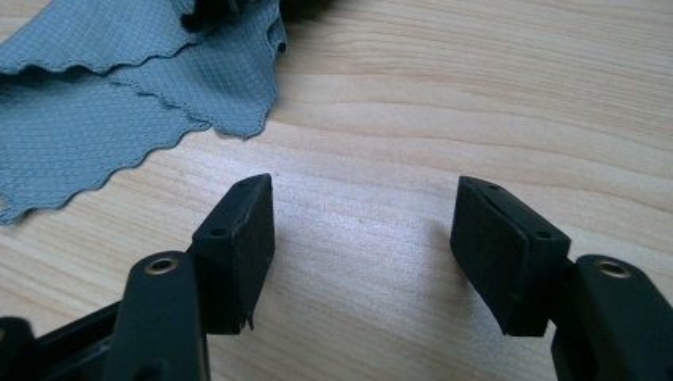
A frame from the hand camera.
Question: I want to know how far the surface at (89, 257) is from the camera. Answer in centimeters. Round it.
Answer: 10 cm.

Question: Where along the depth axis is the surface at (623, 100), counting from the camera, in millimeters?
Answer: 137 mm.

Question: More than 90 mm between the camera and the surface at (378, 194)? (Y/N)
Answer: Y.

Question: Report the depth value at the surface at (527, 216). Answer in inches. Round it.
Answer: 3 in.

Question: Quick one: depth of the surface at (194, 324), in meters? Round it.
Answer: 0.05 m.

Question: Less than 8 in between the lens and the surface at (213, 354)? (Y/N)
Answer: Y.

